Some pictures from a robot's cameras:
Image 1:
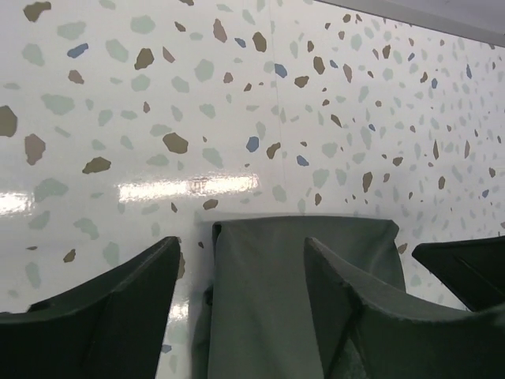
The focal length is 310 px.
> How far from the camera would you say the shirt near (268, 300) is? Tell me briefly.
The depth is 0.288 m.
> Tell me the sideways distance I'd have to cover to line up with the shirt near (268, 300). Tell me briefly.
0.019 m to the right, more or less.
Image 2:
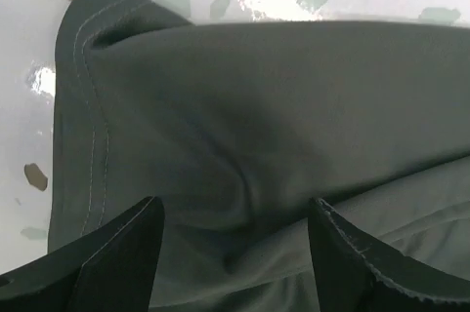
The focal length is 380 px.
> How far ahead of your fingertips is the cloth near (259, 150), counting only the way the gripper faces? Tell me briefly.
The cloth near (259, 150): 0.039 m.
